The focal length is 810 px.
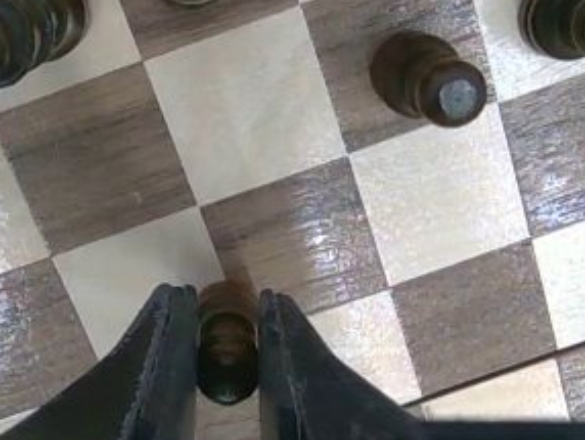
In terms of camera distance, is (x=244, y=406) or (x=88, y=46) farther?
(x=244, y=406)

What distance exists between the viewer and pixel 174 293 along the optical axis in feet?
0.47

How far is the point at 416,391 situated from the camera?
175 millimetres

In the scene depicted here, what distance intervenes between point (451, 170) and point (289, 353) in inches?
2.57

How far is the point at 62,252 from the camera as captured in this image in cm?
15.5

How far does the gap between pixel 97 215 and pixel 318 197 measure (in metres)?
0.04

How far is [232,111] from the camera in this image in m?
0.15

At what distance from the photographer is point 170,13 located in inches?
5.65

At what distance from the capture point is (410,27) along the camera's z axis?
0.492ft

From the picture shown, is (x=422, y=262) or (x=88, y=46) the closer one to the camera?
(x=88, y=46)

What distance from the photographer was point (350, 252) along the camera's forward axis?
0.16 meters

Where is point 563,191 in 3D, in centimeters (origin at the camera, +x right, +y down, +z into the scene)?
(5.4, -0.6, 16.5)

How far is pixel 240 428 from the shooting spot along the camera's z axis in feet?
0.57

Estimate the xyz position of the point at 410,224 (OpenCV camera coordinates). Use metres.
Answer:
(0.023, 0.001, 0.163)

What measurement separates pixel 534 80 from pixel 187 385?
9.1 cm

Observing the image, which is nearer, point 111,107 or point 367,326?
point 111,107

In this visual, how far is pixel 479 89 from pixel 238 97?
45 millimetres
